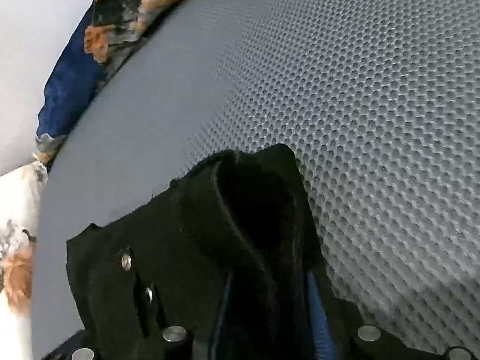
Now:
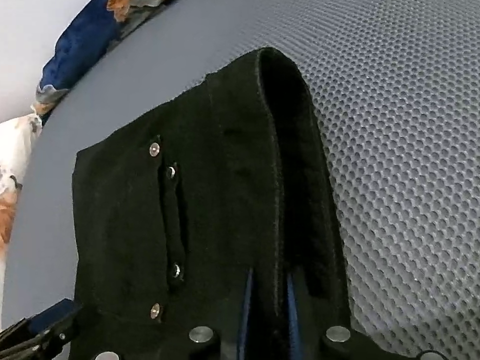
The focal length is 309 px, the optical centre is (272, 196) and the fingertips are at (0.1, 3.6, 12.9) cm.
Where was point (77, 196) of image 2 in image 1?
[75, 291]
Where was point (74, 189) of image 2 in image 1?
[71, 283]
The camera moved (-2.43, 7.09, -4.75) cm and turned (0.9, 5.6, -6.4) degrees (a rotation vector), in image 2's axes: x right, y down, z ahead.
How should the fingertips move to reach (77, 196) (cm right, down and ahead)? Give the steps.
In image 1: (75, 291)
Lens distortion: too large to triangulate
Depth by eye: about 26.8 cm
Right of the camera: about -19.7 cm
Down from the camera: about 0.0 cm
From the fingertips = (right, down, depth) - fingertips = (-19.7, 0.0, 26.8) - (0.1, 3.6, 12.9) = (-19.8, -3.6, 13.9) cm
If I closed now, would that point be between the fingertips? no
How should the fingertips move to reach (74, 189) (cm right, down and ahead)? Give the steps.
In image 1: (71, 283)
Lens distortion: too large to triangulate
Depth by eye: about 27.2 cm
Right of the camera: about -20.5 cm
Down from the camera: about -0.7 cm
From the fingertips = (right, down, depth) - fingertips = (-20.5, -0.7, 27.2) - (0.1, 3.6, 12.9) = (-20.6, -4.3, 14.3) cm
If I closed now, would that point be between the fingertips? no
